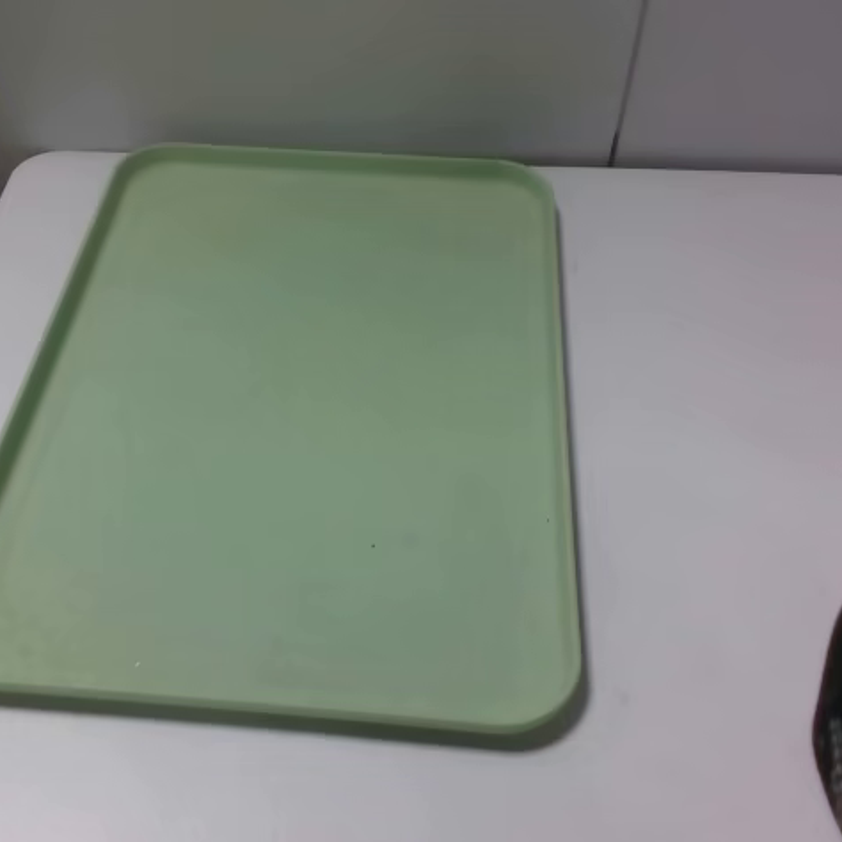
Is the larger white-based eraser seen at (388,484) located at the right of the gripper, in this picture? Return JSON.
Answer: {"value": null}
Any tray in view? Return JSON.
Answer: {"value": true}
